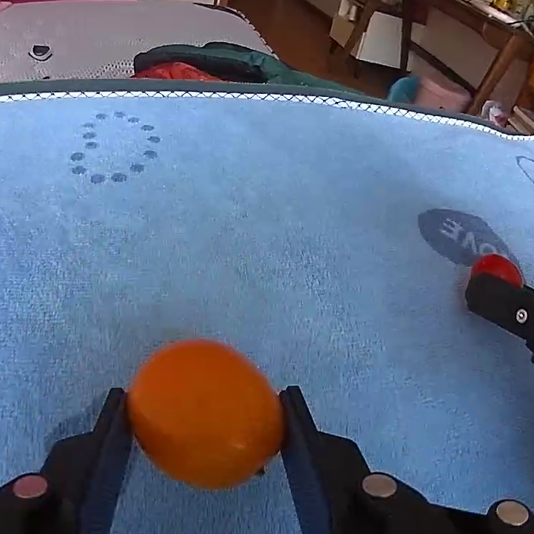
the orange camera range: 10.3 centimetres
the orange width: 3.8 centimetres
